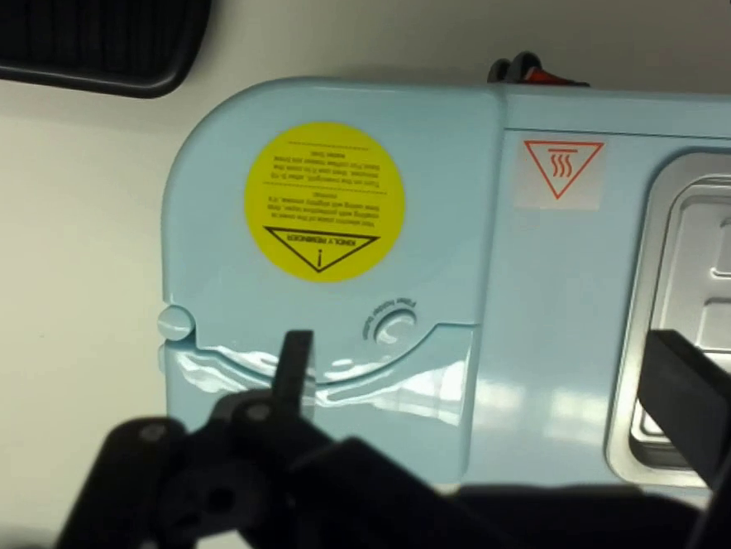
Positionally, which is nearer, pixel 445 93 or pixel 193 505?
pixel 193 505

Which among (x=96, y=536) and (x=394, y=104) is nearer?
(x=96, y=536)

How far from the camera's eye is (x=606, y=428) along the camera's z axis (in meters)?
0.276

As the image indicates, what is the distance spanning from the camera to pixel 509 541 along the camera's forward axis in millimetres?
76

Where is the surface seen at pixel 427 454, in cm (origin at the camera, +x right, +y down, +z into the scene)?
(2.8, 8.2, 27.6)

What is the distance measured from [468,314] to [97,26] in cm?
33.6

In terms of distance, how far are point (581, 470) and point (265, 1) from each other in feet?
1.157

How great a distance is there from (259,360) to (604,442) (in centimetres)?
16.1

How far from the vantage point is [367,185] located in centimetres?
24.1

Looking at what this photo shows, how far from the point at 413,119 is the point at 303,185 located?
0.164ft

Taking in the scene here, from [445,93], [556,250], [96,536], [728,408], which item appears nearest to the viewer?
[96,536]

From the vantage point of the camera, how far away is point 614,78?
16.83 inches

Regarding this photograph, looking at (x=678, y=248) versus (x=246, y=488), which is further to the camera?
(x=678, y=248)

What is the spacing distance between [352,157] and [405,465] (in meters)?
0.141

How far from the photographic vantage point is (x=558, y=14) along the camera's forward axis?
41.8cm

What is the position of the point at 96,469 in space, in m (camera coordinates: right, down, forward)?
(-0.044, 0.032, 0.099)

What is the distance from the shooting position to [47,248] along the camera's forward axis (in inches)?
18.21

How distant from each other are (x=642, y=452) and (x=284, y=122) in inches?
8.56

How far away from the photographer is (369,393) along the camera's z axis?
0.266 m

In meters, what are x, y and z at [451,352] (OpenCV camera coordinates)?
(0.037, 0.033, 0.260)

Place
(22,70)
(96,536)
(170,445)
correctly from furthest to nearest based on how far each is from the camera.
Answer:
(22,70), (170,445), (96,536)

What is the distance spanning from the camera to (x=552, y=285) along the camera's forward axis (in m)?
0.257

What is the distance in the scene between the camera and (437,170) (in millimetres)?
240
